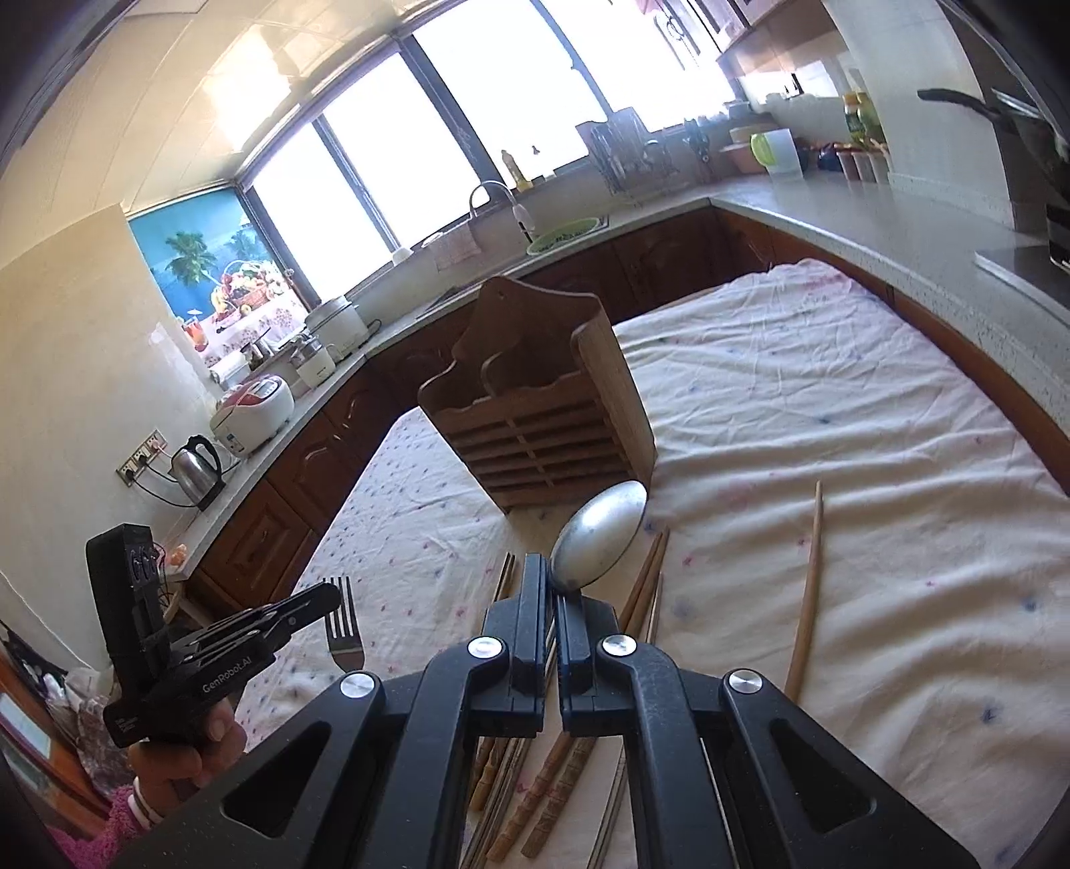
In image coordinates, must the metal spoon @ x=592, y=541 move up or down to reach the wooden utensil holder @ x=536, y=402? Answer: up
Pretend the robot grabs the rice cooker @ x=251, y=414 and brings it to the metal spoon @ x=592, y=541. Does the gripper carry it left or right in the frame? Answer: right
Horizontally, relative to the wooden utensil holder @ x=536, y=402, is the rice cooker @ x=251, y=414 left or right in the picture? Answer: left
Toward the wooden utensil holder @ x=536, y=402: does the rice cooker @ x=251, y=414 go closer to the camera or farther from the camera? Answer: closer
